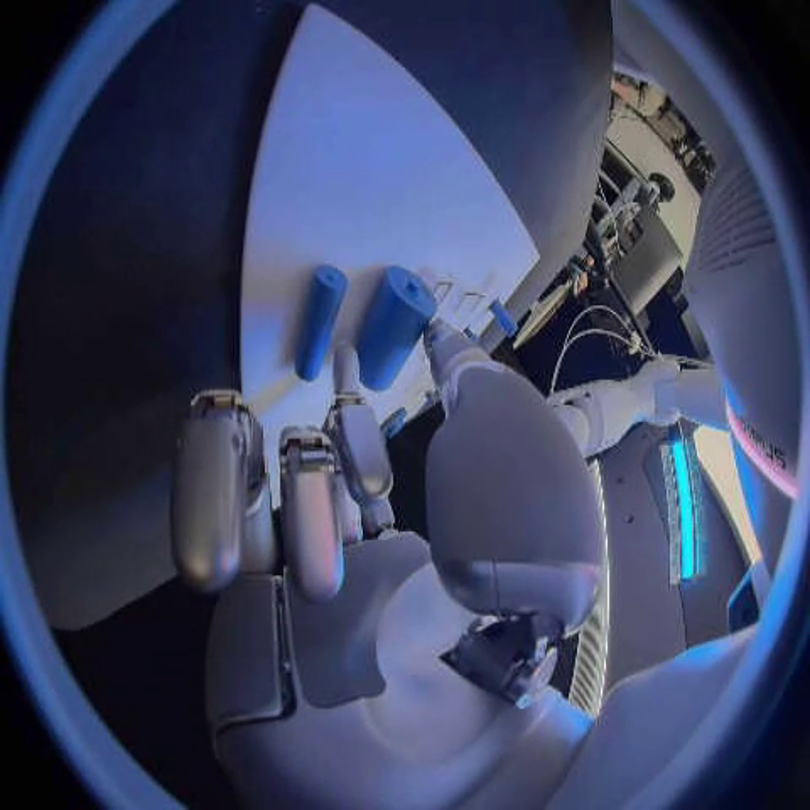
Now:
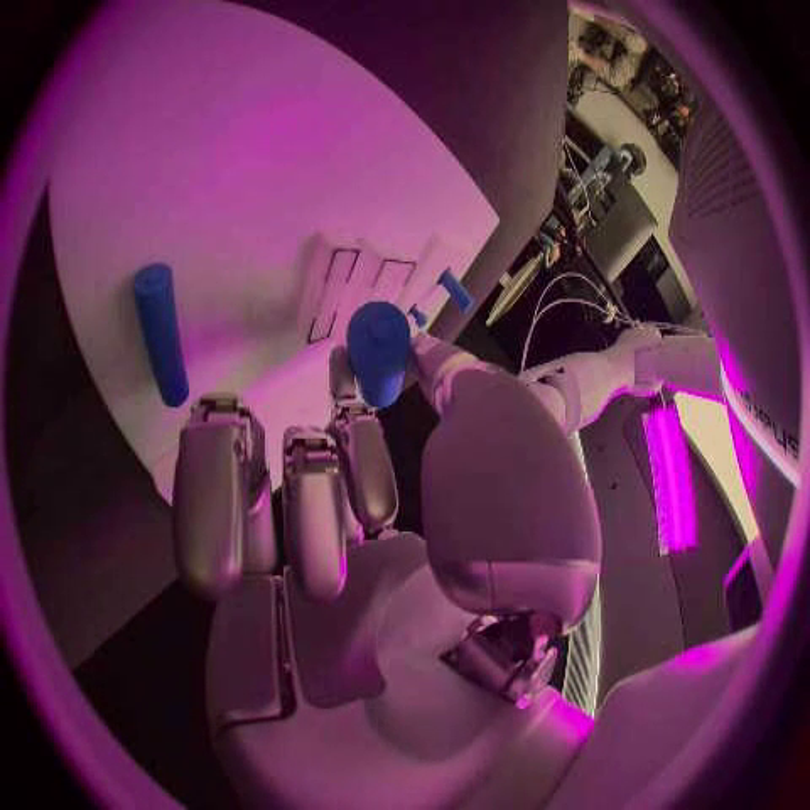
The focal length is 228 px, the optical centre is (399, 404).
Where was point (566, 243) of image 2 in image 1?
[594, 275]
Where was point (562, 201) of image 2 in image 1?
[593, 234]
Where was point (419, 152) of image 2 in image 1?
[495, 211]
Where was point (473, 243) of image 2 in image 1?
[517, 277]
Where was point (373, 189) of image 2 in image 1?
[463, 238]
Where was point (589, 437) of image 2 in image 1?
[610, 468]
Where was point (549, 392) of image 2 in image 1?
[574, 414]
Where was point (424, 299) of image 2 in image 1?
[476, 322]
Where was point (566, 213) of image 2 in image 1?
[596, 246]
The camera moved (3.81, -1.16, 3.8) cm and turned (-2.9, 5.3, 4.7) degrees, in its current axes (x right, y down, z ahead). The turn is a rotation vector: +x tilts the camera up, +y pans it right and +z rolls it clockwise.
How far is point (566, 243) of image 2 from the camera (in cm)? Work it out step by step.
In image 1: (594, 275)
Lens distortion: too large to triangulate
Depth by eye ≈ 58.3 cm
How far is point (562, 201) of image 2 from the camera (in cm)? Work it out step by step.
In image 1: (593, 234)
Lens distortion: too large to triangulate
Depth by eye ≈ 48.5 cm
